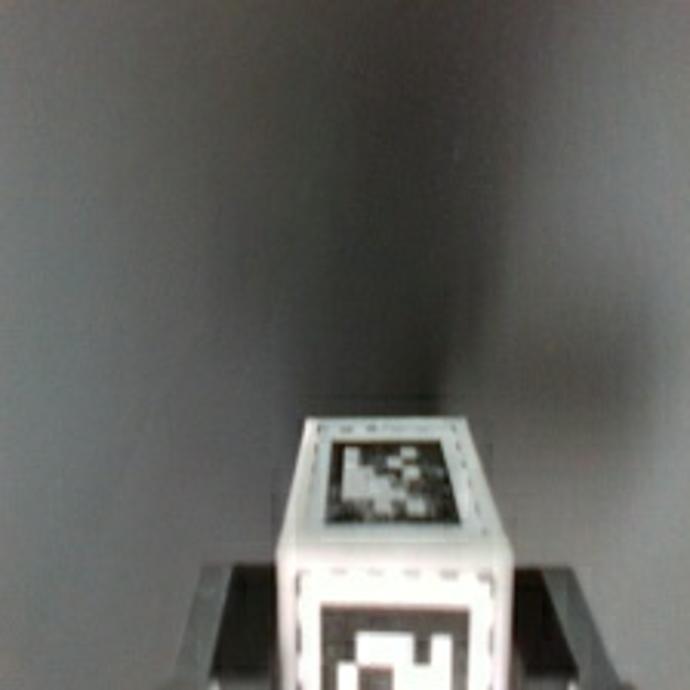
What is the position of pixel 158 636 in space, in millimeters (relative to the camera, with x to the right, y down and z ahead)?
(-46, 40, 116)

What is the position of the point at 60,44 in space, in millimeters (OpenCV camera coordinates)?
(-57, -33, 96)

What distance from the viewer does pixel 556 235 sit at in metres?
0.098

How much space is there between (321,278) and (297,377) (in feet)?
0.044

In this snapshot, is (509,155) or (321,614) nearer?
(321,614)

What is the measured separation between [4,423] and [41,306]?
19 millimetres

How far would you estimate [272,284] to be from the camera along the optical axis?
0.334 feet

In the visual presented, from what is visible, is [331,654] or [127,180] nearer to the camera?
[331,654]

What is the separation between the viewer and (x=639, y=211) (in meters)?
0.096

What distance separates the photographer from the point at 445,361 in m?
0.103

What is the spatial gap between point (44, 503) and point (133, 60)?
0.061 meters

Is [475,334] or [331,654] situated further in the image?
[475,334]

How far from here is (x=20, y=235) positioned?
0.102 meters

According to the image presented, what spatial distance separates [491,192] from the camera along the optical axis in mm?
97

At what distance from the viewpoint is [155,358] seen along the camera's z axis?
0.345ft

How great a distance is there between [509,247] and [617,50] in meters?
0.028

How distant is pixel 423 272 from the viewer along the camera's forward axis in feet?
0.328

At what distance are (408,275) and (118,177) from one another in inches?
2.36

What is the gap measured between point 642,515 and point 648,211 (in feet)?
0.125

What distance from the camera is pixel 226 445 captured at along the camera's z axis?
10.8cm

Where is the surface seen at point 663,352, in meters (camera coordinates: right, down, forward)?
(0.065, 0.002, 0.101)
